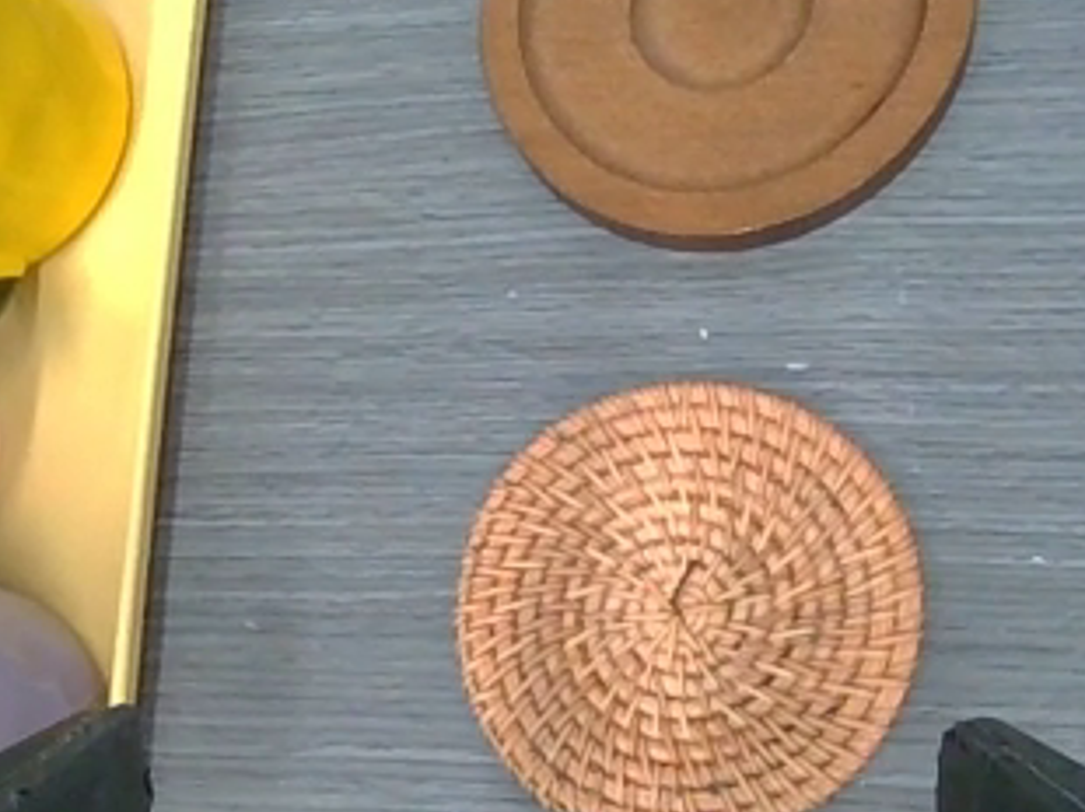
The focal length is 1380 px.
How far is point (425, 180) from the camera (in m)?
0.322
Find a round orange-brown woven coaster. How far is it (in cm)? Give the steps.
Pixel: (694, 579)
Edges: (456, 610), (918, 610)
Size in pixels = 918 - 456 = 462 px
Physical size: about 9.7 cm
Depth = focal length * physical size / size in pixels = 1380 * 9.7 / 462 = 29.0 cm
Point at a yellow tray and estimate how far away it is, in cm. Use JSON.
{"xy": [71, 369], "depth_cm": 33.5}
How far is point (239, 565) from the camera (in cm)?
32.1
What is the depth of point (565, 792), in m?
0.290
